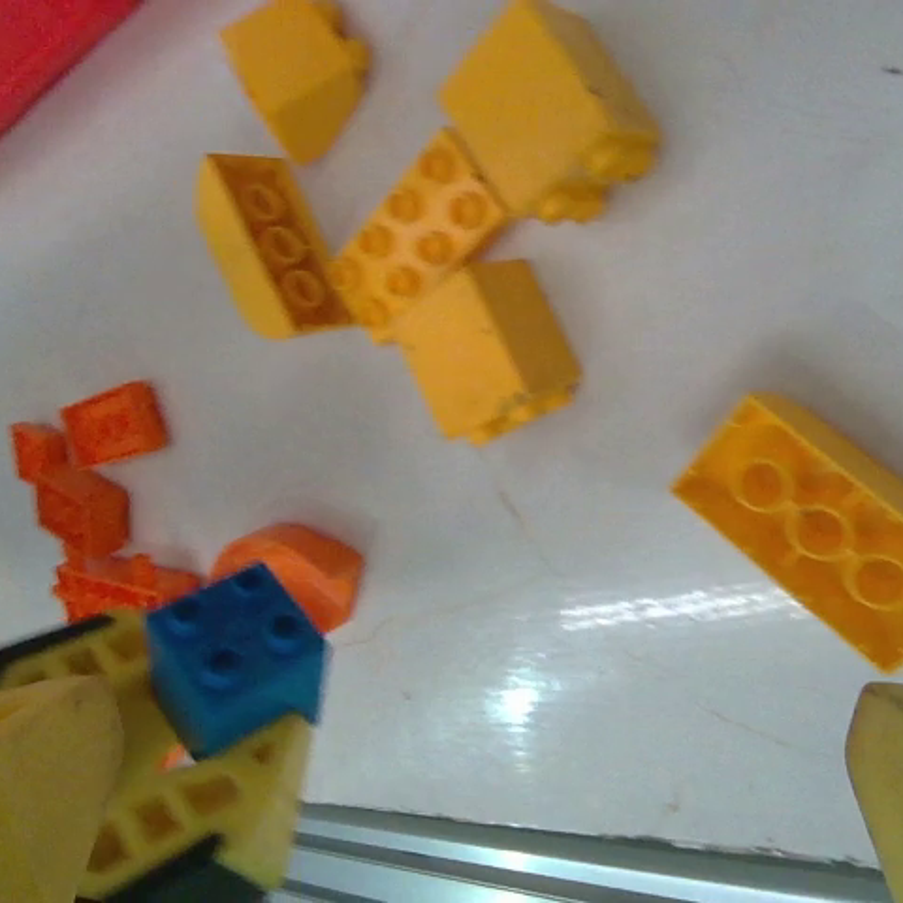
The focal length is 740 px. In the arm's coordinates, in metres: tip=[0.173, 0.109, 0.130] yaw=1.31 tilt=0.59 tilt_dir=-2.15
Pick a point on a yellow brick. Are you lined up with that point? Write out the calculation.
Yellow brick: at (873, 555)
Spot straight below the gripper: (713, 489)
Offset right in the picture ≈ 0.036 m
Offset up in the picture ≈ -0.008 m
Picture right, in the arm's axes = (cos(yaw), sin(yaw)) = (cos(1.31), sin(1.31)) = (0.258, 0.966)
Picture up, in the arm's axes = (-sin(yaw), cos(yaw)) = (-0.966, 0.258)
Move = offset right * picture right + offset up * picture up = 0.036 * (0.258, 0.966) + (-0.008) * (-0.966, 0.258) = (0.017, 0.033) m
Target = tip + move = (0.173, 0.109) + (0.017, 0.033) = (0.190, 0.142) m
Distance to move = sqrt(0.017^2 + 0.033^2) = 0.037 m
Lined up (within 0.02 m)? 0.037 >= 0.02, so no
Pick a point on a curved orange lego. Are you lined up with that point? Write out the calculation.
Curved orange lego: at (316, 569)
Spot straight below the gripper: (713, 489)
Offset right in the picture ≈ -0.142 m
Offset up in the picture ≈ -0.062 m
Picture right, in the arm's axes = (cos(yaw), sin(yaw)) = (cos(1.31), sin(1.31)) = (0.258, 0.966)
Picture up, in the arm's axes = (-sin(yaw), cos(yaw)) = (-0.966, 0.258)
Move = offset right * picture right + offset up * picture up = -0.142 * (0.258, 0.966) + (-0.062) * (-0.966, 0.258) = (0.023, -0.153) m
Target = tip + move = (0.173, 0.109) + (0.023, -0.153) = (0.196, -0.044) m
Distance to move = sqrt(0.023^2 + (-0.153)^2) = 0.155 m
Lined up (within 0.02 m)? 0.155 >= 0.02, so no
